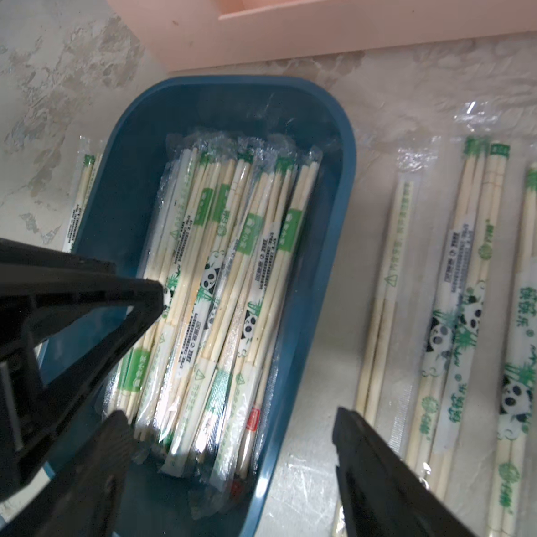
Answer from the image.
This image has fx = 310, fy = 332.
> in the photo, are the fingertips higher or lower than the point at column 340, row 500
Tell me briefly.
The fingertips are higher in the photo.
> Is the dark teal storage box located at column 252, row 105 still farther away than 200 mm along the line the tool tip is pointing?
no
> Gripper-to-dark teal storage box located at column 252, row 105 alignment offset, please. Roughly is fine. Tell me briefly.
Move 11 mm right and 83 mm up.
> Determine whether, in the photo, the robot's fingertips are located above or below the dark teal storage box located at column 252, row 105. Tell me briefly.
The robot's fingertips appear below the dark teal storage box located at column 252, row 105 in the photo.
